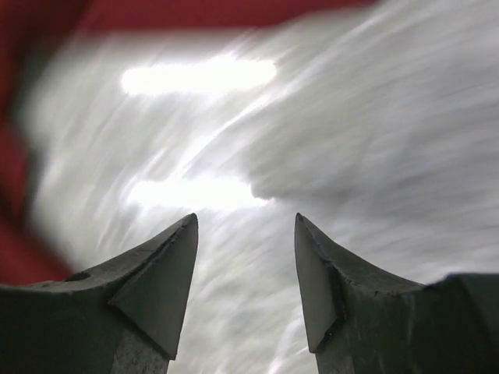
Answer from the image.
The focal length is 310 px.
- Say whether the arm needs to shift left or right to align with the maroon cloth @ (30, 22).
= left
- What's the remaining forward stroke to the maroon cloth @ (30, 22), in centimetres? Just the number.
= 11.7
